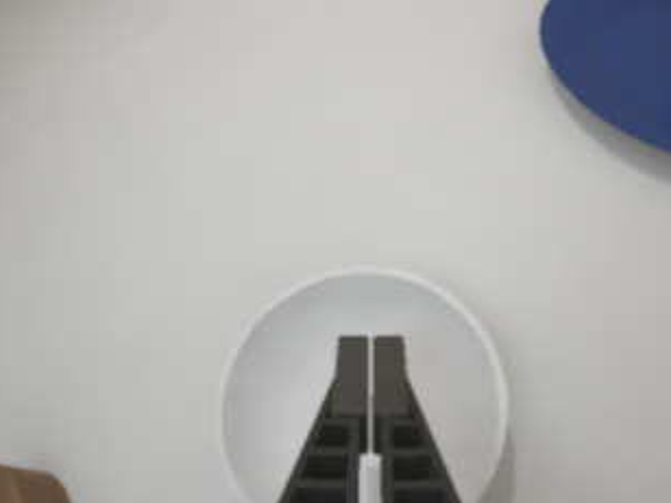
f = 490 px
Distance from the plate located at 648,64 to the spot at pixel 144,373 (centimeters)? Just the number.
Answer: 31.8
Distance from the bowl located at 301,369 to the spot at pixel 578,92 (centimeters)? Just the number.
Answer: 18.5
Distance from the spot at pixel 386,3 to the spot at pixel 166,277 (centimeters)? Just the number.
Answer: 22.9
Distance from the spot at pixel 615,242 to the spot at pixel 57,44 (centimeters)? Just the number.
Answer: 59.0
is the spot at pixel 144,373 more distant from the lens than the spot at pixel 615,242
Answer: Yes.
